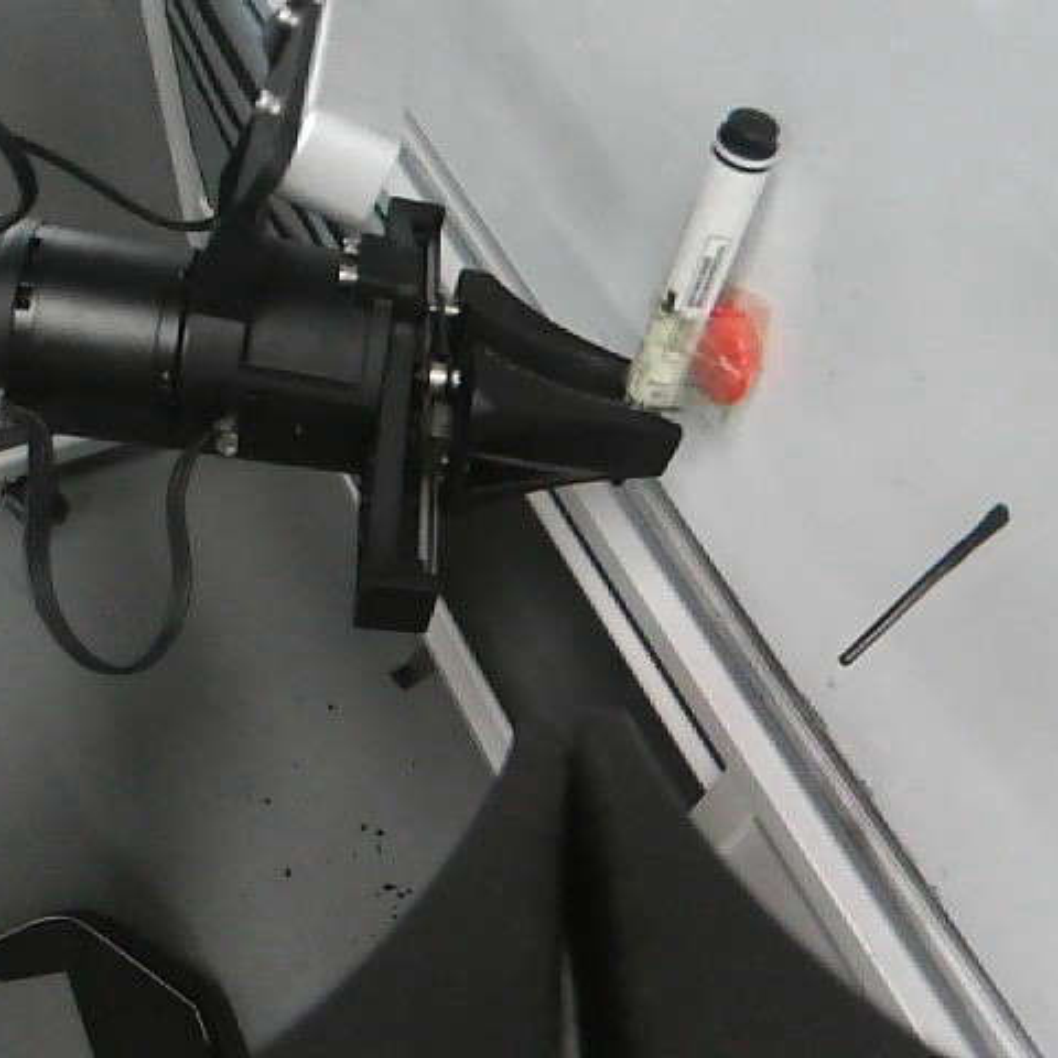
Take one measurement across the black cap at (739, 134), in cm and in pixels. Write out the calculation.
Real size: about 1.4 cm
Opposite edges: (717, 134), (779, 134)
Size in the image = 779 - 717 = 62 px
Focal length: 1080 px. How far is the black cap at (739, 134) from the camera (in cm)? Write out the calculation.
Depth = focal length * real size / size in the image = 1080 * 1.4 / 62 = 24.4 cm
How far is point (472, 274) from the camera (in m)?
0.313
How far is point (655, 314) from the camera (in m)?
0.294
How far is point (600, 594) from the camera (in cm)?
47.7
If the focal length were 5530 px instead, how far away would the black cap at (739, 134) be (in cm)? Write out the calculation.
Depth = focal length * real size / size in the image = 5530 * 1.4 / 62 = 124.9 cm
